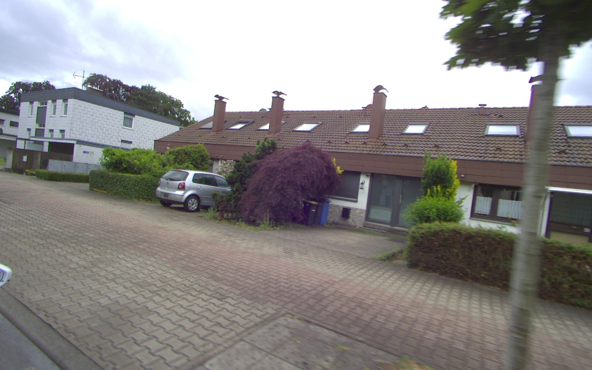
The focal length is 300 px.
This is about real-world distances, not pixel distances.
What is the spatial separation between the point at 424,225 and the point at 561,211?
6.44 m

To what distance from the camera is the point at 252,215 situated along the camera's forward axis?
9886 mm

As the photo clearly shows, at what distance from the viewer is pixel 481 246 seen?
587 cm

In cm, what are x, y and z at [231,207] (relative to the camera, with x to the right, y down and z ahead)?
(-239, 50, 1105)

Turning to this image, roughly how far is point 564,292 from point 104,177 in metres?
14.8

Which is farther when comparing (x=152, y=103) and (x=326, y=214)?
(x=152, y=103)

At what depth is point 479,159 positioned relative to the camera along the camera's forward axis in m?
10.8

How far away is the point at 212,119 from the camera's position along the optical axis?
24038mm

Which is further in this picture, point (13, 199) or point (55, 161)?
point (55, 161)

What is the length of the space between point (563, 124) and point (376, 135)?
42.1 feet

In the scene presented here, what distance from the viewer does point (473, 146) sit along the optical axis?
38.7ft

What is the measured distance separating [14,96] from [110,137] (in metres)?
68.2

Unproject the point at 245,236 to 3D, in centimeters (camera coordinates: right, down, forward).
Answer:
(-133, 107, 784)

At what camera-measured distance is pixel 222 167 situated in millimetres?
16069

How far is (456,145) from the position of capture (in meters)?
12.1

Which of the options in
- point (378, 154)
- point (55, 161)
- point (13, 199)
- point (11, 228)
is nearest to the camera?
point (11, 228)

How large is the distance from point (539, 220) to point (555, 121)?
1.73ft

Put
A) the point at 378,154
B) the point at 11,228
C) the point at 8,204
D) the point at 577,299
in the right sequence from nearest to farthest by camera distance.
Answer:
the point at 577,299 → the point at 11,228 → the point at 8,204 → the point at 378,154

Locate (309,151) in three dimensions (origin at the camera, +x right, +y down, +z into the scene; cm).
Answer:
(42, -138, 1049)

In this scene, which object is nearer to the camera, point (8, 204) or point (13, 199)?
point (8, 204)

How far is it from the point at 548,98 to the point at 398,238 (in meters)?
10.1

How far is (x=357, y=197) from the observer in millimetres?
13167

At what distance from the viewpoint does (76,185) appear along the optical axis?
52.3 feet
